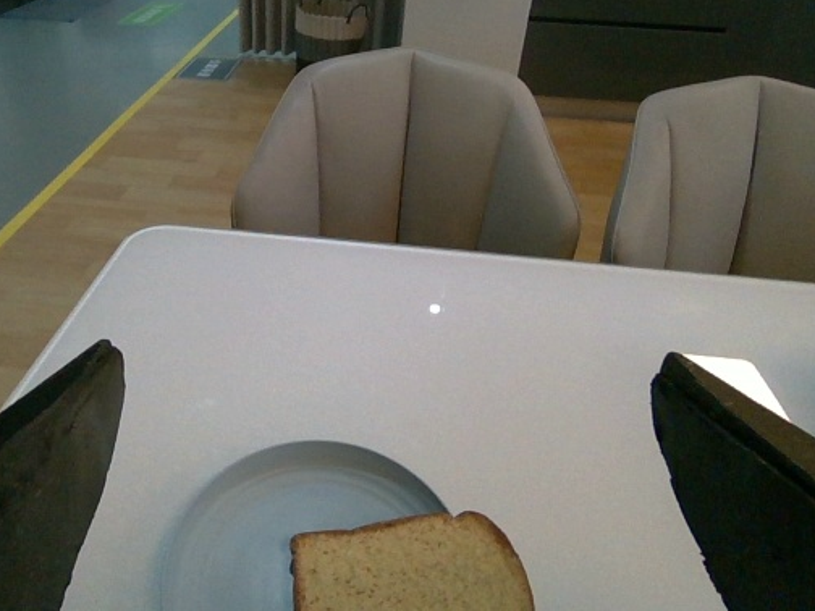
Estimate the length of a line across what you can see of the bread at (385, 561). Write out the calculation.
Actual size ~ 14.5 cm
Endpoints: (293, 561), (519, 561)
Size in pixels = 519 - 293 = 226 px
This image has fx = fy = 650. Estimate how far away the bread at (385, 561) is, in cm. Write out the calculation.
Distance from the camera = focal length * actual size / size in pixels = 650 * 14.5 / 226 = 41.7 cm
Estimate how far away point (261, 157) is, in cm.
89.4
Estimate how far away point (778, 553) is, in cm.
7.5
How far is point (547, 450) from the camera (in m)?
0.542
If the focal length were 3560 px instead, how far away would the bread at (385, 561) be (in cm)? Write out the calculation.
Distance from the camera = focal length * actual size / size in pixels = 3560 * 14.5 / 226 = 228.4 cm
